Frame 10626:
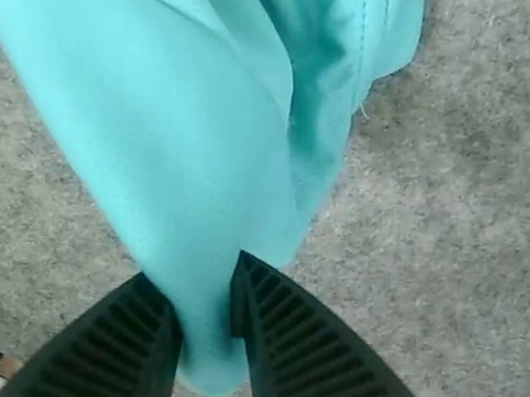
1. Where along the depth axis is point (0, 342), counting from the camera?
243 millimetres.
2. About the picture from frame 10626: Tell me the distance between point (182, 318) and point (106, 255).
114 millimetres.
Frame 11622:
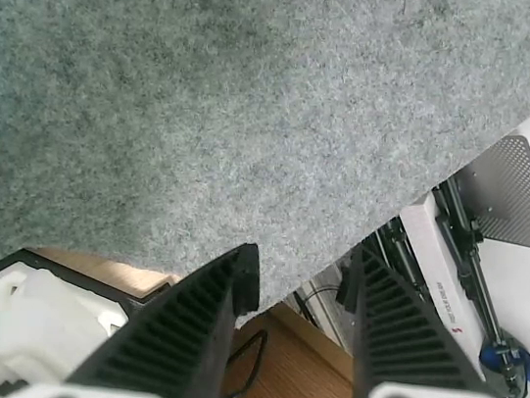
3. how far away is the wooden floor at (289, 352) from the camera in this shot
354 millimetres.
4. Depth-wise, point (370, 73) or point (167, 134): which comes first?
Point (167, 134).
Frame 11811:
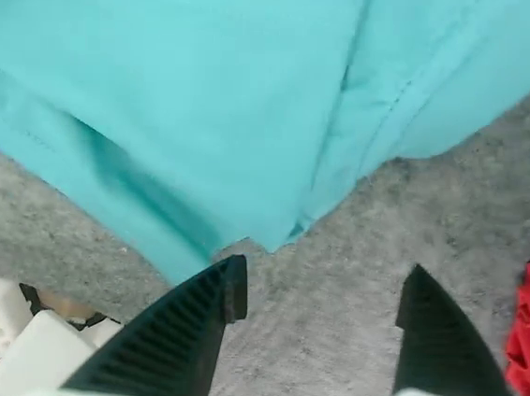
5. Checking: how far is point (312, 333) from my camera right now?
203 millimetres.
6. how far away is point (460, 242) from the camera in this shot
168 millimetres.
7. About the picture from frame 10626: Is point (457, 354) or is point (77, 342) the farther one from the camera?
Point (457, 354).
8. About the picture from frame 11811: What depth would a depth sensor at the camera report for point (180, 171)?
165 millimetres.
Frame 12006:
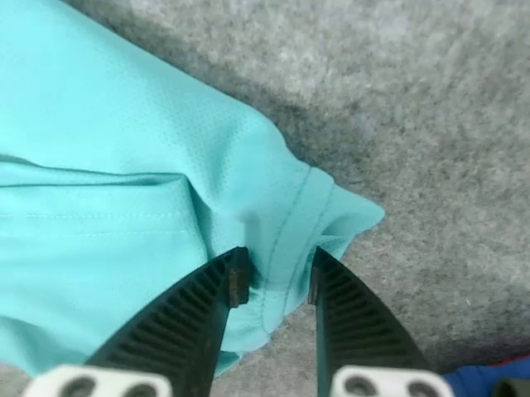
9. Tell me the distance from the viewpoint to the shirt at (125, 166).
123 millimetres.
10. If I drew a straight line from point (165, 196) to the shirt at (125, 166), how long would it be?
16 millimetres.
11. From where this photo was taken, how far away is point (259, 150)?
113 millimetres.
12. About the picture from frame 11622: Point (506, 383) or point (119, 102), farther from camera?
Point (506, 383).
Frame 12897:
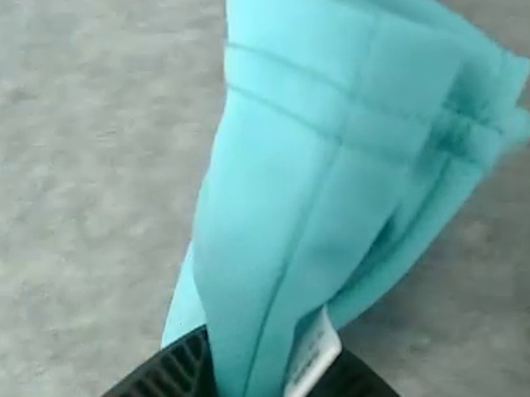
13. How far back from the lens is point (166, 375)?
108 millimetres.
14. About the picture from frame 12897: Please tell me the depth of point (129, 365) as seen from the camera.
257 millimetres.
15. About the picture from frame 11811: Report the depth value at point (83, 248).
195 millimetres.
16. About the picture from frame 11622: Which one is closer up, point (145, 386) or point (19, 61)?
Point (145, 386).
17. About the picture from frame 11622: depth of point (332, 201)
253 millimetres.
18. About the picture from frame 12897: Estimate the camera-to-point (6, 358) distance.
273 millimetres.
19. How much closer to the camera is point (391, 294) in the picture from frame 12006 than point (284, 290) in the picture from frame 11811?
39 millimetres.
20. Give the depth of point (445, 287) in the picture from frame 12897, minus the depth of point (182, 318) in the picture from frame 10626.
104 millimetres.
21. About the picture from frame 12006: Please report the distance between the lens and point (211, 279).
113 millimetres.
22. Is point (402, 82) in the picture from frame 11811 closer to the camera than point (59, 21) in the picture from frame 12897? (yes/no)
Yes.
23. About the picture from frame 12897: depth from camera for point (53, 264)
272 millimetres.
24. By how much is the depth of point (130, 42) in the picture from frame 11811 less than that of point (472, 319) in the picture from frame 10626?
93 millimetres.
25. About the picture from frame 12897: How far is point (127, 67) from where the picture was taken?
274 millimetres.
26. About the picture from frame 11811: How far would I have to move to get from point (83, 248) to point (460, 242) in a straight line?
163 millimetres.
